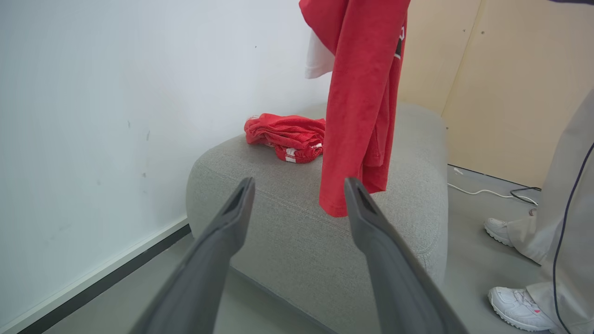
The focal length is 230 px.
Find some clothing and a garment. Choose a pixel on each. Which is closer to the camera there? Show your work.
Clothing: at (535, 231), depth ~ 67.1 cm
Garment: at (291, 133), depth ~ 46.9 cm
Depths: 46.9 < 67.1
Closer: garment
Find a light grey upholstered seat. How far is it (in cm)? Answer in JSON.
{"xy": [300, 258], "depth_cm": 41.2}
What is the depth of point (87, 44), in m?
0.38
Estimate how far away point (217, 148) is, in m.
0.55
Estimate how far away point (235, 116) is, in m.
0.76
